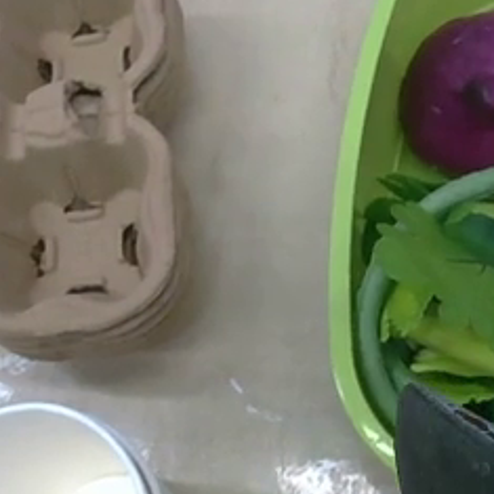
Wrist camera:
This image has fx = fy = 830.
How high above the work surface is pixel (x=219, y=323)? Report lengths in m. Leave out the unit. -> 0.000
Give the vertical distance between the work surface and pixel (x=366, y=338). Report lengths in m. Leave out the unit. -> 0.076
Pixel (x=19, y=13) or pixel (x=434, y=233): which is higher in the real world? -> pixel (x=434, y=233)
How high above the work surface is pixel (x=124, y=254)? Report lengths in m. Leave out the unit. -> 0.042
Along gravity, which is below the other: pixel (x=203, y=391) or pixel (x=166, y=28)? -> pixel (x=203, y=391)
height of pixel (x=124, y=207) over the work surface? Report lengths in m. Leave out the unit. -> 0.042
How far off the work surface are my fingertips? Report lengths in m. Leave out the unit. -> 0.254
